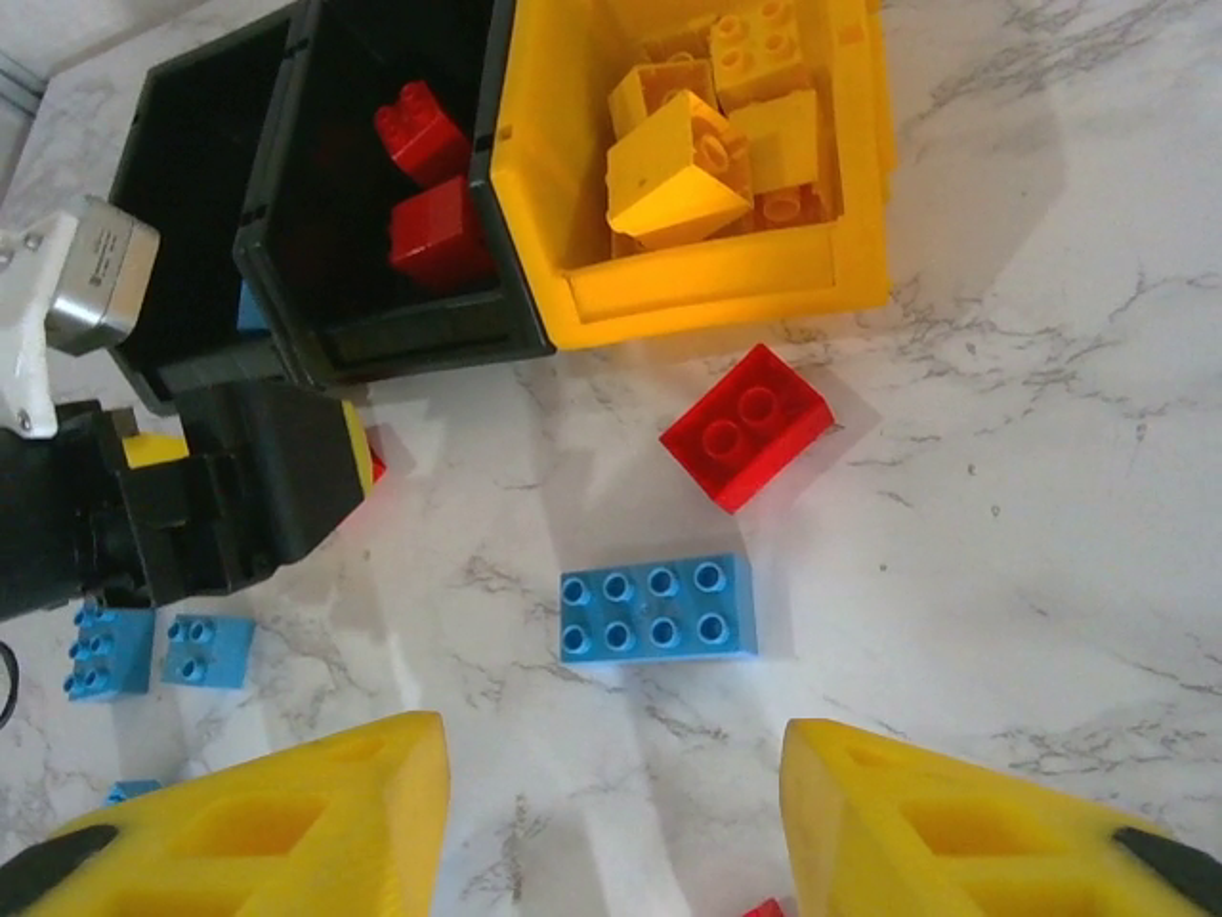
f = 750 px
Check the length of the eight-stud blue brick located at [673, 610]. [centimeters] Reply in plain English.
In real life, the eight-stud blue brick located at [673, 610] is about 6.5 cm long.
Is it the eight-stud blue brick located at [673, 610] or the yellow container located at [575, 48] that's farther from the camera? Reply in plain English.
Depth comparison of the eight-stud blue brick located at [673, 610] and the yellow container located at [575, 48]: the farther is the yellow container.
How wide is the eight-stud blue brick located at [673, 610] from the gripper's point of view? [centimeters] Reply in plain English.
The real width of the eight-stud blue brick located at [673, 610] is roughly 3.0 cm.
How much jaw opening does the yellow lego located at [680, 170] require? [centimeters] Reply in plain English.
A grasp on the yellow lego located at [680, 170] requires a jaw opening of about 5.6 cm.
